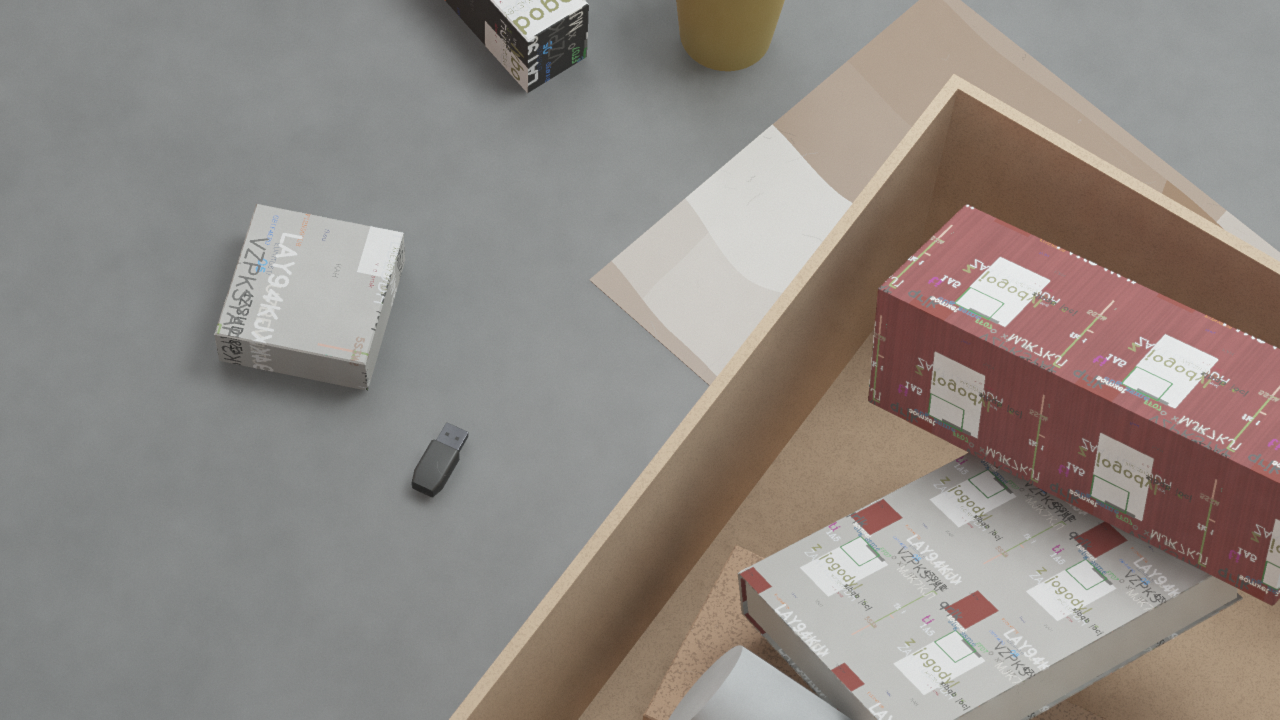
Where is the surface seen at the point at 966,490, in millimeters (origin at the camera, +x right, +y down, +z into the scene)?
(141, 56, 1246)

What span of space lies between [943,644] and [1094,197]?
22.8cm

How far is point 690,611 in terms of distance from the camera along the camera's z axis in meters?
1.338

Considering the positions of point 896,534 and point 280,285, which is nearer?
point 896,534

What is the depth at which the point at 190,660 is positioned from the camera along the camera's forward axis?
132.1 centimetres

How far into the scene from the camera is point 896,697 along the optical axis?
1.162 metres

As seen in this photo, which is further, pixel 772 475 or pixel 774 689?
pixel 772 475

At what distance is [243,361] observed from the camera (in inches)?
54.75

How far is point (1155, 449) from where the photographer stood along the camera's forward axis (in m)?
1.173

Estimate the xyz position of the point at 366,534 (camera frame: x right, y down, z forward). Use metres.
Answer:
(-0.129, 0.082, 1.355)

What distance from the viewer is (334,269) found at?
139.1 cm

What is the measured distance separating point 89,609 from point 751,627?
312mm

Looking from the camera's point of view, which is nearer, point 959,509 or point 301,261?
point 959,509

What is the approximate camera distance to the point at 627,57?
1.491 m

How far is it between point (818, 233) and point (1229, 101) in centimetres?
23.2

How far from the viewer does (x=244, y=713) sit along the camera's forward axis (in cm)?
130.9

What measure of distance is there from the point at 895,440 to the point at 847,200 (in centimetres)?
13.8
